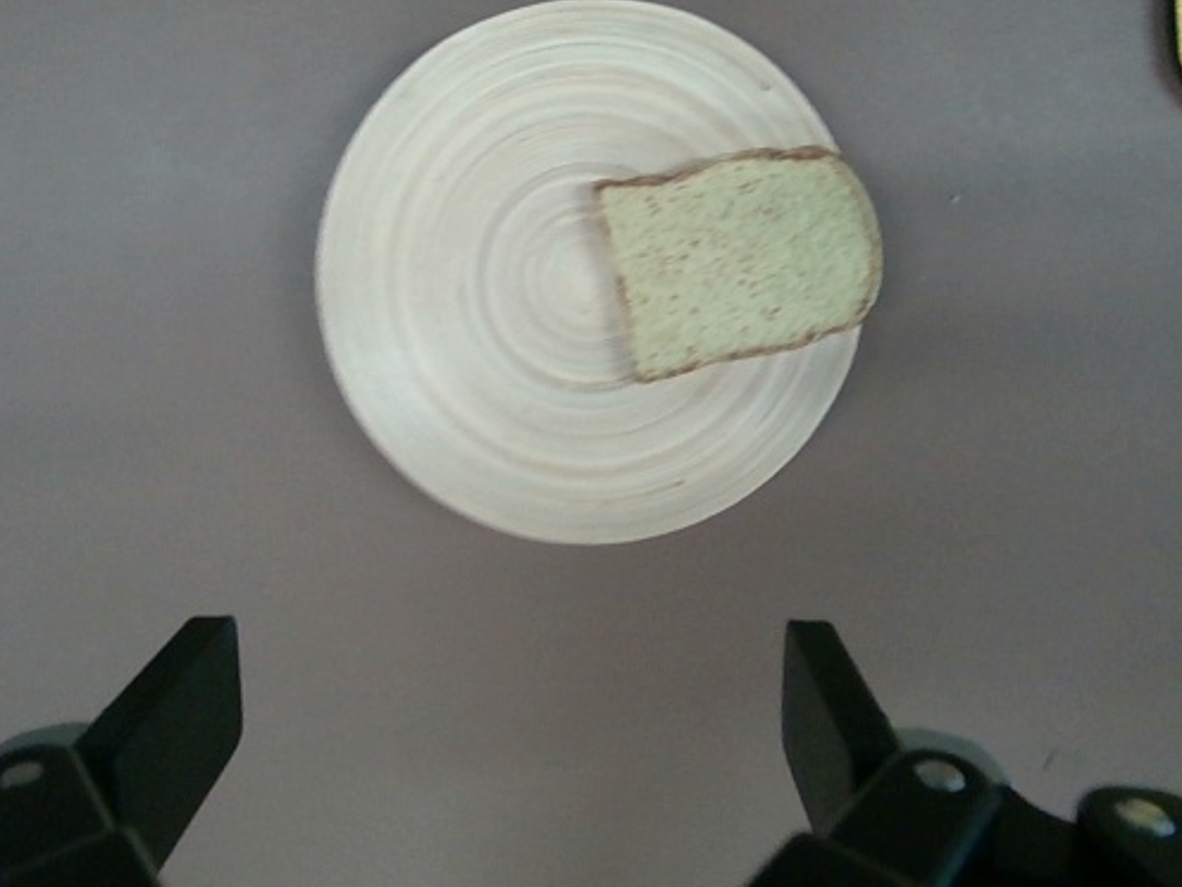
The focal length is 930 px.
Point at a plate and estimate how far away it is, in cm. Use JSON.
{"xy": [470, 308], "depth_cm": 53.7}
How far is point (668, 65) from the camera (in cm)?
49.8
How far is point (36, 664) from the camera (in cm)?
57.2
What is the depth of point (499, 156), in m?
0.520
